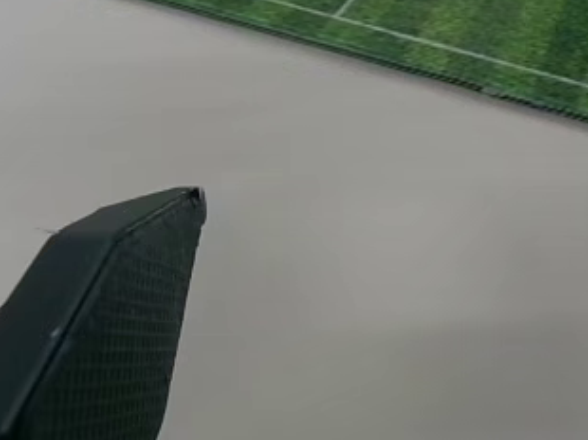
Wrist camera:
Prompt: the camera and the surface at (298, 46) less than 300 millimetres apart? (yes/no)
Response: Yes.

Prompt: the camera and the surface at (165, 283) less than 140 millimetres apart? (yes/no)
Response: Yes.

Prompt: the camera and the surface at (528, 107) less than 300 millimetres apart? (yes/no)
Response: Yes.

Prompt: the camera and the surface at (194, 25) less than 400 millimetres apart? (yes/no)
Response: Yes.

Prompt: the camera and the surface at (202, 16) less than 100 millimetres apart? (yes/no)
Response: No.

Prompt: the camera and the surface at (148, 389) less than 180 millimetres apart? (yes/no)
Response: Yes.

